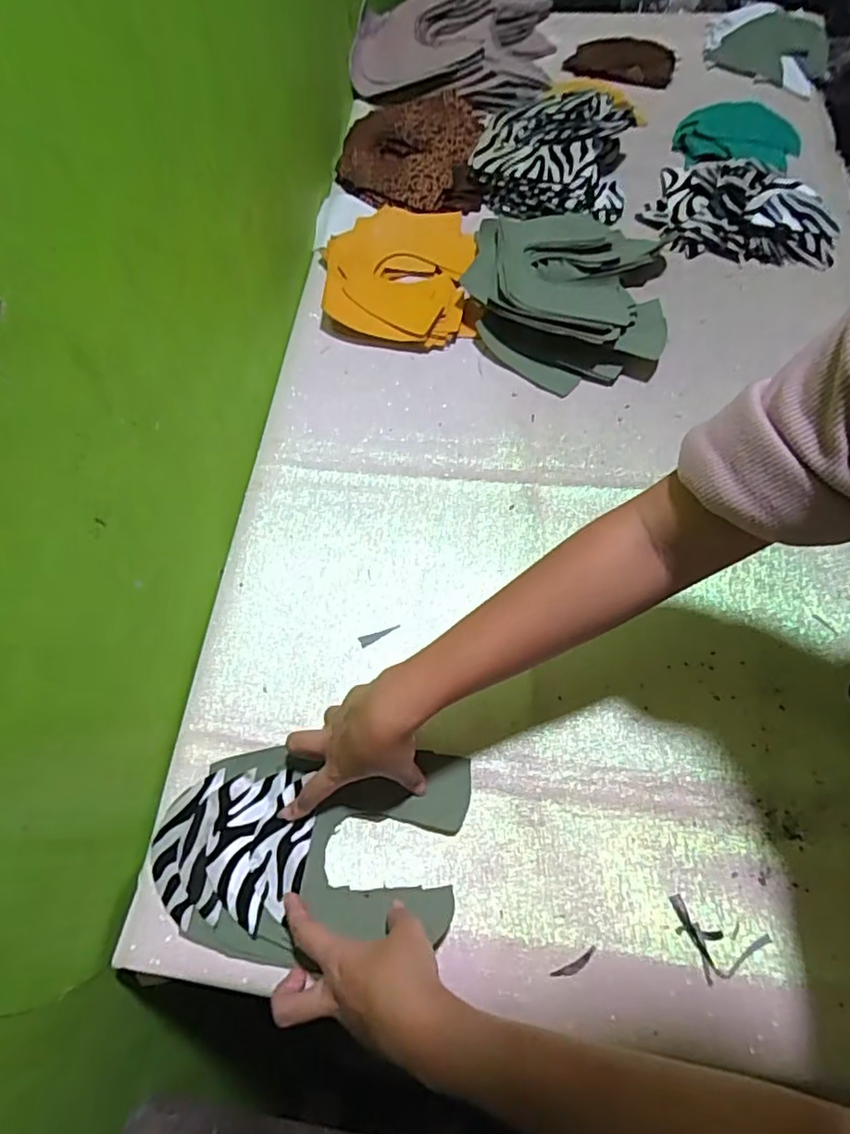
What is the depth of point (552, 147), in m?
0.678
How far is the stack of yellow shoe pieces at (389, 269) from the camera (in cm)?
67.3
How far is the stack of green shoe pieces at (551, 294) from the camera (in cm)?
63.0
